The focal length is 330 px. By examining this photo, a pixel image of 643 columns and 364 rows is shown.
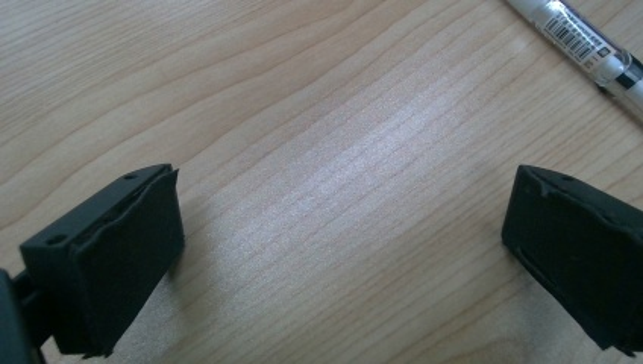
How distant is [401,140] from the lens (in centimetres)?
11.0

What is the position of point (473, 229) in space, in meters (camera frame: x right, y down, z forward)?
(0.046, 0.014, 0.099)

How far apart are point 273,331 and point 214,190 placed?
0.045 m

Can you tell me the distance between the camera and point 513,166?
107 millimetres

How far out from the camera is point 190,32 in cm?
12.7

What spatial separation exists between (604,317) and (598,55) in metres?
0.097

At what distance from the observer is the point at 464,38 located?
0.419 ft

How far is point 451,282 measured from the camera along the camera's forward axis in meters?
0.093

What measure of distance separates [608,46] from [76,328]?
16.9 centimetres

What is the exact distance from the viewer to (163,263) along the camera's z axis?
0.251ft

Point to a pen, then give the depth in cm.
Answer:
[583,41], 11.7 cm

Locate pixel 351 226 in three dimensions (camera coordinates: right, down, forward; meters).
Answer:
(0.009, 0.013, 0.099)

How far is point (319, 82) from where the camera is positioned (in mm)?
119

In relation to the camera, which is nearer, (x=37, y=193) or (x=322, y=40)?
(x=37, y=193)

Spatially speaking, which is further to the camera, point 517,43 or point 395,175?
point 517,43

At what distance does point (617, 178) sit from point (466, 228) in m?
0.055

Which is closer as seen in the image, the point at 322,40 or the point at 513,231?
the point at 513,231

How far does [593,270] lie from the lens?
6.4 cm
